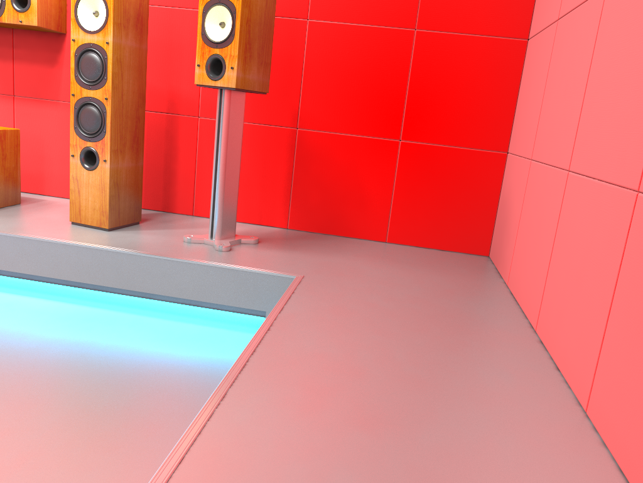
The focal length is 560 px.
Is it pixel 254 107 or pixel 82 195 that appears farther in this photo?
pixel 254 107

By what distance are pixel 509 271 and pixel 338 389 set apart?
122 centimetres

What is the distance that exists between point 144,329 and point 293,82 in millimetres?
1352

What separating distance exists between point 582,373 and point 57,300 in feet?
6.25

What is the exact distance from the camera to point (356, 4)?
2.55 m

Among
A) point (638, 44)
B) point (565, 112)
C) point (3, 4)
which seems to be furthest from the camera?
point (3, 4)

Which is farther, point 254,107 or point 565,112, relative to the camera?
point 254,107

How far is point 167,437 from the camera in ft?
4.63

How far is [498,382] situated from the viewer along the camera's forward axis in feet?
4.44

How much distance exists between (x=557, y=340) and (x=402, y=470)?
2.44 feet

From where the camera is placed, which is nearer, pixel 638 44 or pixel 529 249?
pixel 638 44

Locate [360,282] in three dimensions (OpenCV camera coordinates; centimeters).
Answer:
(14, 15, 204)

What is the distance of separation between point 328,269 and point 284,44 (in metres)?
1.15

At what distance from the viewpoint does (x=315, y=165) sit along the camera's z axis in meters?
2.73

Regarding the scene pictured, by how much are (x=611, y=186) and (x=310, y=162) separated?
164 cm

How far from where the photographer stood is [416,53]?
8.38 feet

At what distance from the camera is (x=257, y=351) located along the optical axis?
1.37 metres

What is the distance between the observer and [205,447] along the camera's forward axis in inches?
38.3

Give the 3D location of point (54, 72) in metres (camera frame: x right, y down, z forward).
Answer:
(-1.36, -0.86, 2.82)

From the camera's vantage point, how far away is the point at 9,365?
1680 mm

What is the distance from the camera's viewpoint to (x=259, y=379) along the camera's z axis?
1.24 metres

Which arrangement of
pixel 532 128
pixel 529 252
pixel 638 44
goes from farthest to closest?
1. pixel 532 128
2. pixel 529 252
3. pixel 638 44

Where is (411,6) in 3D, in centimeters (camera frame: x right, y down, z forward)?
(41, -106, 251)
